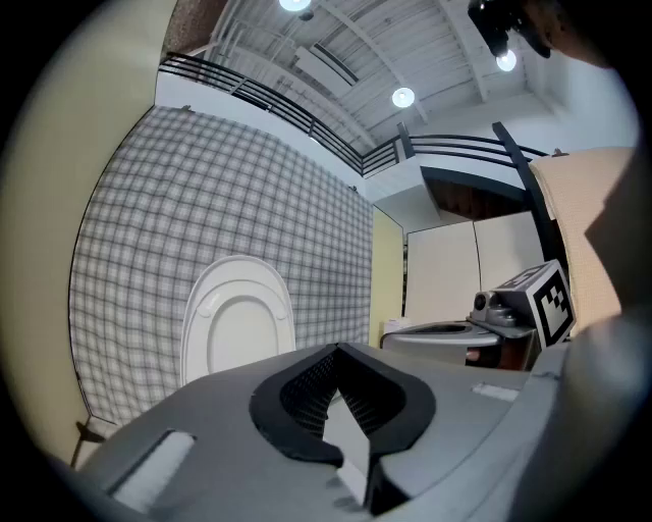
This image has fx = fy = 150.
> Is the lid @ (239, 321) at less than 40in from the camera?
Yep.
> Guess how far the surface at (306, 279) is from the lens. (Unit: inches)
34.4in.
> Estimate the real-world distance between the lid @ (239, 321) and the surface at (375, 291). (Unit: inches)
45.7in.
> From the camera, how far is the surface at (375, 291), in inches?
53.4in.
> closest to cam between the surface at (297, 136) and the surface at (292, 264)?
The surface at (292, 264).
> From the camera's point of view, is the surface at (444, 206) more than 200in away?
Nope.
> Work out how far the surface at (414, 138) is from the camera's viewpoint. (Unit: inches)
86.0in.
